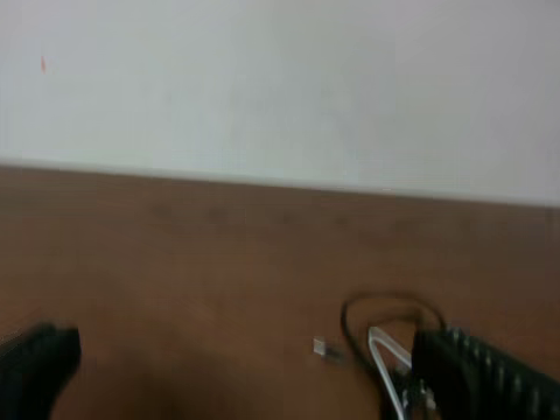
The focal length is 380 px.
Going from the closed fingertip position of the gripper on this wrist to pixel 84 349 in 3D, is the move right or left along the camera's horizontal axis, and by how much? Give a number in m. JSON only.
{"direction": "left", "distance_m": 0.182}

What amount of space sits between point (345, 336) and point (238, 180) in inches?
13.16

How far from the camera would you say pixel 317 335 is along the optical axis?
16.76 inches

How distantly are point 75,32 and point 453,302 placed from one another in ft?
2.04

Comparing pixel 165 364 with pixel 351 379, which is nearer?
pixel 165 364

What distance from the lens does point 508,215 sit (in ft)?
2.49

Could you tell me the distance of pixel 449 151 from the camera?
703 millimetres

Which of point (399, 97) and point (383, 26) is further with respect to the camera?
point (399, 97)

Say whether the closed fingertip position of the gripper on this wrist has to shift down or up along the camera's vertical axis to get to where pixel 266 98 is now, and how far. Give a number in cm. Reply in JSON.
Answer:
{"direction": "up", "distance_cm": 20.7}

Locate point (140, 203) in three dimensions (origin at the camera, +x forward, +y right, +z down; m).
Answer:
(0.568, -0.215, -0.010)

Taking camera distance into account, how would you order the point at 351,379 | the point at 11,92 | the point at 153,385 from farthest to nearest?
the point at 11,92
the point at 351,379
the point at 153,385

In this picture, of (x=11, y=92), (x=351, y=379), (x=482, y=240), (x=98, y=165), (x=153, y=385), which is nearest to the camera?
(x=153, y=385)

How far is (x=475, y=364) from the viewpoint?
0.07 meters

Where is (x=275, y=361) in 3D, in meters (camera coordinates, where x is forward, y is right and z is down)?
(0.387, -0.005, 0.154)

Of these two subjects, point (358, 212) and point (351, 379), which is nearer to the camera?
point (351, 379)

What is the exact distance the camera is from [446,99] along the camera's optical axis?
0.65 meters

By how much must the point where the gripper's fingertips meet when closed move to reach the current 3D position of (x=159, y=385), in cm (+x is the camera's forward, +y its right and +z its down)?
(24.4, -10.3, 12.8)

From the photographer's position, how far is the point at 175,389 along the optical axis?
0.34 metres

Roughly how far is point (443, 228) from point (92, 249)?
0.56 m

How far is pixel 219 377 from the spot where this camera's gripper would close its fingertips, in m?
0.30

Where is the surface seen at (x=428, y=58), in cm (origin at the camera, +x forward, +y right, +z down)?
(60.3, 22.8, -23.4)

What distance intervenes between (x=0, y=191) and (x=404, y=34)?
2.109ft

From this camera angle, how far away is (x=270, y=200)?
0.65m

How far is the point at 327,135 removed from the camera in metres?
0.64

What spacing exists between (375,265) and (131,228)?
0.35 meters

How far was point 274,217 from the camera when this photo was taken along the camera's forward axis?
0.60 m

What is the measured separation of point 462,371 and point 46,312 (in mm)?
419
